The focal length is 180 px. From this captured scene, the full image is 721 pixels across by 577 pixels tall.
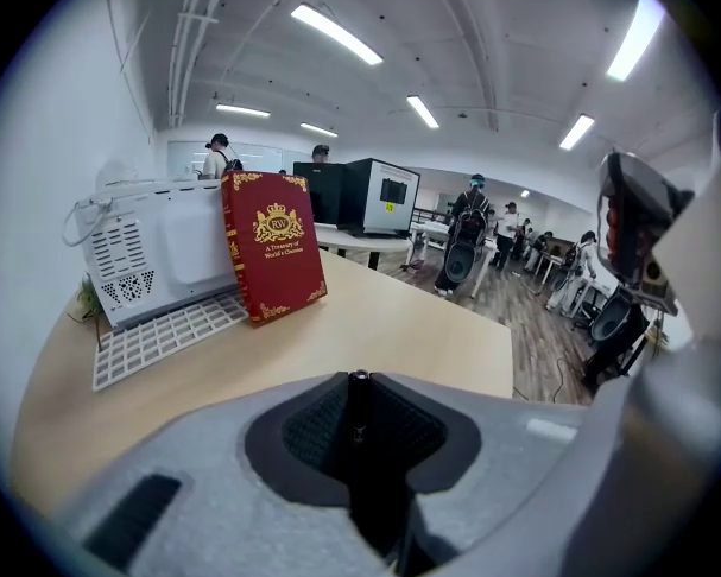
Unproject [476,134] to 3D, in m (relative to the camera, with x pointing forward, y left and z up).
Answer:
(3.282, -3.041, 3.976)

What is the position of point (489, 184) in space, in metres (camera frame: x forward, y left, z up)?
(3.903, -3.583, 2.852)

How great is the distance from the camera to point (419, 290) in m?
0.56

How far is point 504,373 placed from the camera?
275 millimetres

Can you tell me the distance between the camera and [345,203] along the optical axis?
1.23m

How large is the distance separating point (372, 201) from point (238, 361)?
1.05m

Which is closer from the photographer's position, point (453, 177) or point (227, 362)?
point (227, 362)

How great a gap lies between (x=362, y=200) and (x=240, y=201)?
89.6 centimetres

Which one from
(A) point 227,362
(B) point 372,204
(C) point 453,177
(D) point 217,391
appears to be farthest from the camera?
(C) point 453,177

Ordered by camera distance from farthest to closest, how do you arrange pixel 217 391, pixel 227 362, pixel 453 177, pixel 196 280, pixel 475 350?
pixel 453 177 → pixel 475 350 → pixel 196 280 → pixel 227 362 → pixel 217 391

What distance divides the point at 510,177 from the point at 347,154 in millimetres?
4630

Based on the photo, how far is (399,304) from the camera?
1.516 feet

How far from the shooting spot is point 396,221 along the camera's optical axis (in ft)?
3.93

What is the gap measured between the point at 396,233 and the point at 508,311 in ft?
7.21

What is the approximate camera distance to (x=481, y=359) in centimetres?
30.8

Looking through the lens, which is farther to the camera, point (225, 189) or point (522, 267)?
point (522, 267)

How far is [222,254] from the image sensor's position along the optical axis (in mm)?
300

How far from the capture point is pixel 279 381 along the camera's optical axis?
0.23 meters

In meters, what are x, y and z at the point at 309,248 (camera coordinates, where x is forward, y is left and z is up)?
(0.381, 0.113, 0.088)

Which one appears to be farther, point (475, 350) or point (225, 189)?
point (475, 350)

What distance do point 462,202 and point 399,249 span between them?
1514 mm

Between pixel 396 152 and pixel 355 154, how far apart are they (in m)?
1.21

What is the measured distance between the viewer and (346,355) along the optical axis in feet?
0.95
